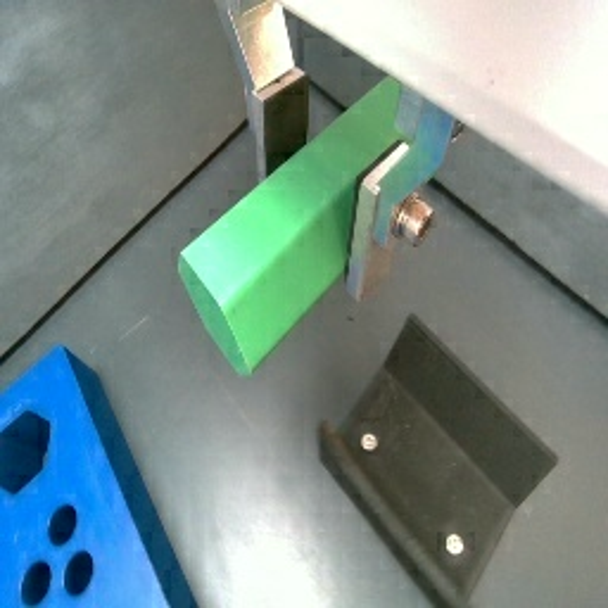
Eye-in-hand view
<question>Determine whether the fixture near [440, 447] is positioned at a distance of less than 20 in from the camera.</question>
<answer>yes</answer>
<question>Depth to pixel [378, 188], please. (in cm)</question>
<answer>11.4 cm</answer>
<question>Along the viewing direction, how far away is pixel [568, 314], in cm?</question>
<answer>31.4 cm</answer>
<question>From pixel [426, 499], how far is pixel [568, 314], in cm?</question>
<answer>17.8 cm</answer>
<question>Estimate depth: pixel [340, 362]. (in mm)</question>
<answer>313 mm</answer>
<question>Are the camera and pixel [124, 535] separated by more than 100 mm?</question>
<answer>yes</answer>
